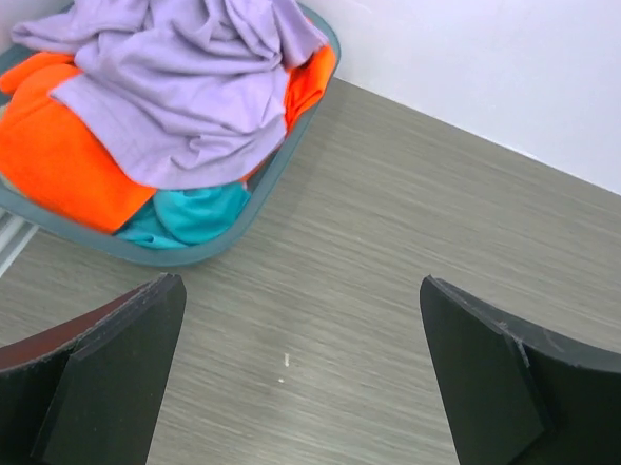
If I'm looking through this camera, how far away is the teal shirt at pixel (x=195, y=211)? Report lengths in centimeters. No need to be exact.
It's about 33 cm away.
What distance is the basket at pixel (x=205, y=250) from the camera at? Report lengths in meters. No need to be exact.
The depth is 0.30 m.
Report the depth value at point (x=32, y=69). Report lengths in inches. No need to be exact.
Depth: 12 in.
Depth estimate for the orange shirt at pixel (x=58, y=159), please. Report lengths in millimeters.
Roughly 284 mm from the viewpoint.
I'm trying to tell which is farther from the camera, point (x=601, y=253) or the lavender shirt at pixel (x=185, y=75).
It would be point (x=601, y=253).
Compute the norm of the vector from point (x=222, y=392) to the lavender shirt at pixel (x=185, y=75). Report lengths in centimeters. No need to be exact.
Straight line: 24 cm.
